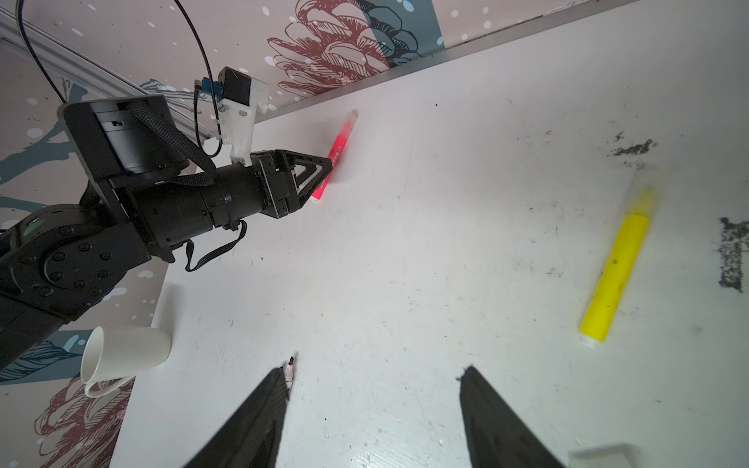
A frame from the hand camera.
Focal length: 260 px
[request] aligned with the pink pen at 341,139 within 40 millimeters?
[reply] no
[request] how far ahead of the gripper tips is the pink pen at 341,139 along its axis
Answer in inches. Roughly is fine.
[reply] Looks like 13 inches.
